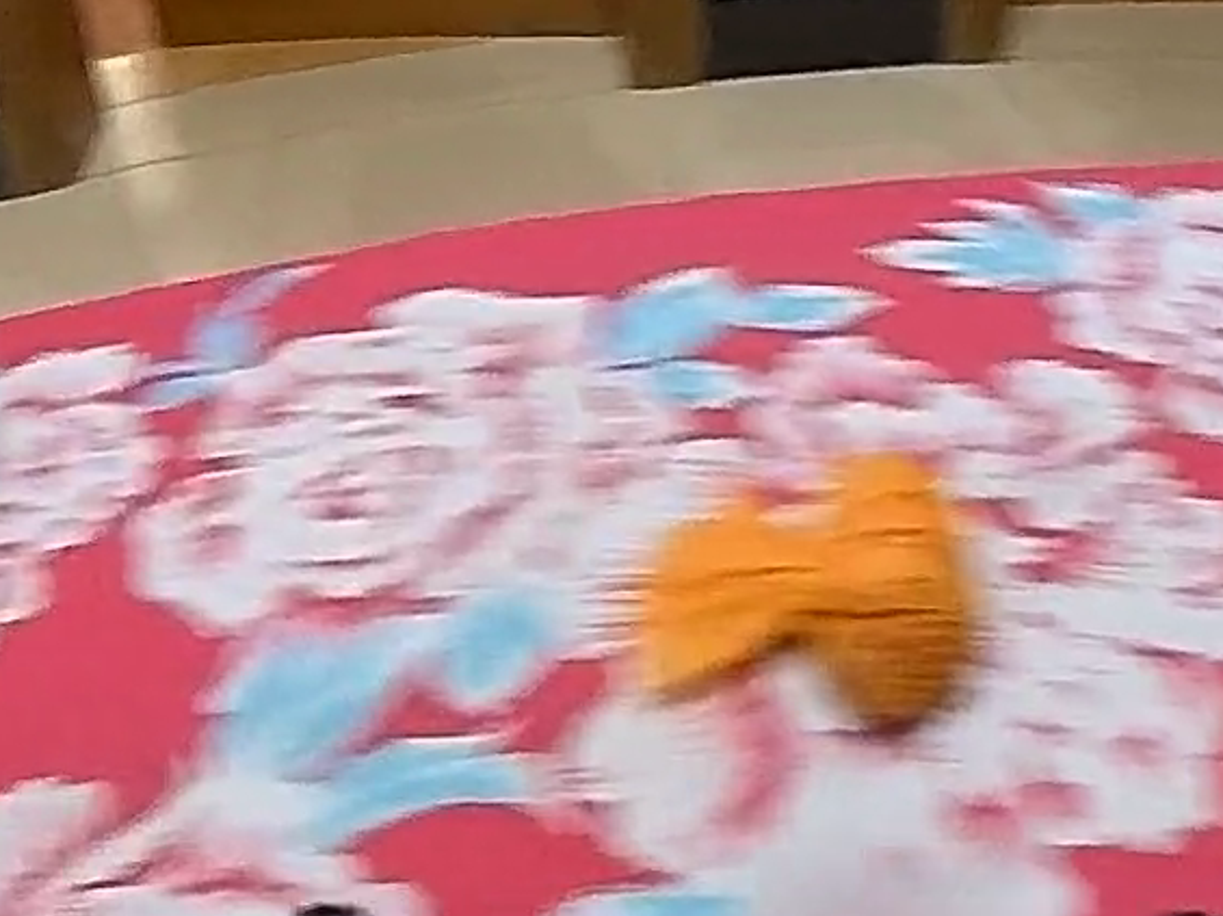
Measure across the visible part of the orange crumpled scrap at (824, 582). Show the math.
Real size ~ 6.6 cm
Opposite edges: (654, 556), (981, 607)
Size in the image = sqrt((981 - 654)**2 + (607 - 556)**2) = 331 px
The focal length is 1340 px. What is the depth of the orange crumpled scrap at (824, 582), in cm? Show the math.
Distance from the camera = focal length * real size / size in the image = 1340 * 6.6 / 331 = 26.7 cm
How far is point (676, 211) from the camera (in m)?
0.39
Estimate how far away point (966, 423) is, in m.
0.32
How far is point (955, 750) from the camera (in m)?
0.25
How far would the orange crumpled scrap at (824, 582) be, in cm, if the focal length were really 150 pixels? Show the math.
Distance from the camera = focal length * real size / size in the image = 150 * 6.6 / 331 = 3.0 cm
